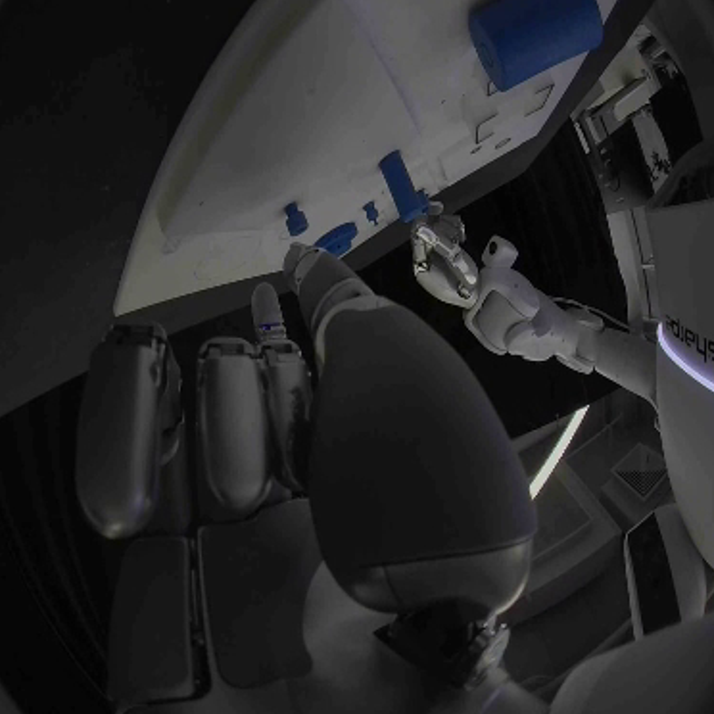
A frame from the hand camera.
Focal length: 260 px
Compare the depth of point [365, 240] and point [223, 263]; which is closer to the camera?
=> Point [223, 263]
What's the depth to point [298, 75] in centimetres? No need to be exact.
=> 6 cm
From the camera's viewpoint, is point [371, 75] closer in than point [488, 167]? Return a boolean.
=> True
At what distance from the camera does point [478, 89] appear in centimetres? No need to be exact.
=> 13 cm
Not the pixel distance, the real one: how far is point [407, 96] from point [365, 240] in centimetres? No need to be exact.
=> 32 cm
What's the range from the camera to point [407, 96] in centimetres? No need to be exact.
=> 12 cm
